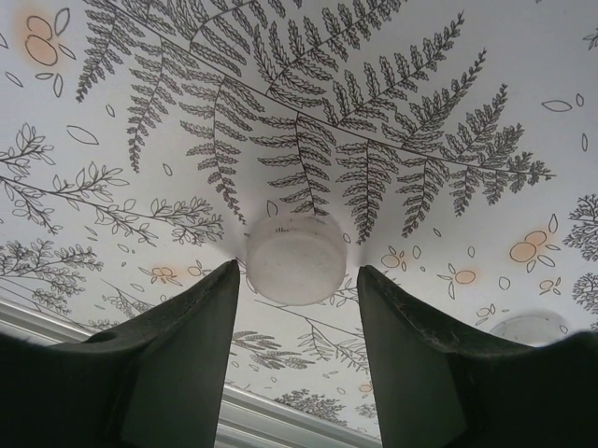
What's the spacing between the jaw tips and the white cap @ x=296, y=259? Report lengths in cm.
About 1.0 cm from the white cap @ x=296, y=259.
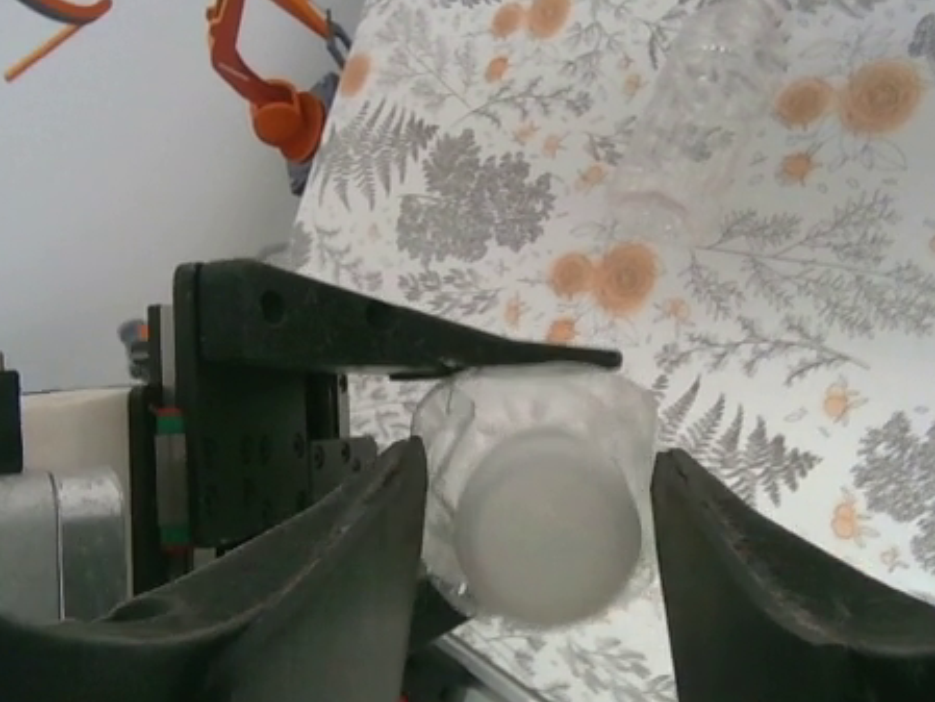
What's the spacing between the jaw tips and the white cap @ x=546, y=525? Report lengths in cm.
About 1.4 cm from the white cap @ x=546, y=525.
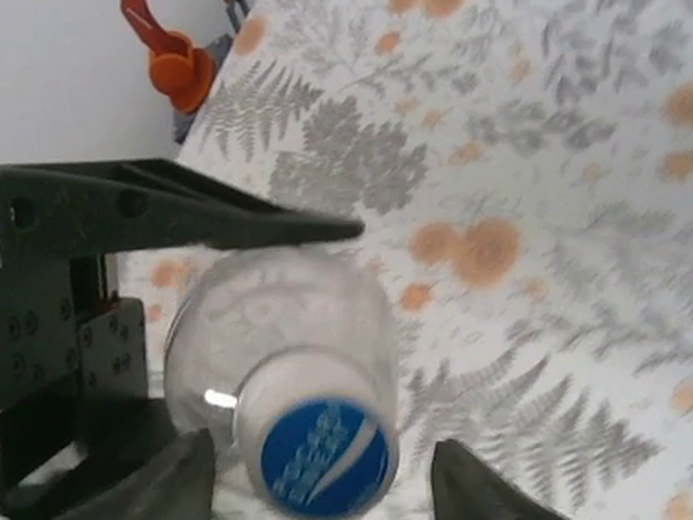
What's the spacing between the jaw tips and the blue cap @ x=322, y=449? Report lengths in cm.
About 1.6 cm from the blue cap @ x=322, y=449.
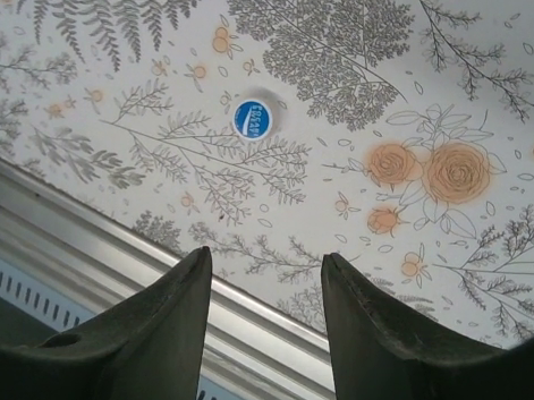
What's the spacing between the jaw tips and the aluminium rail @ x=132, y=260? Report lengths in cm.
About 25.1 cm from the aluminium rail @ x=132, y=260.
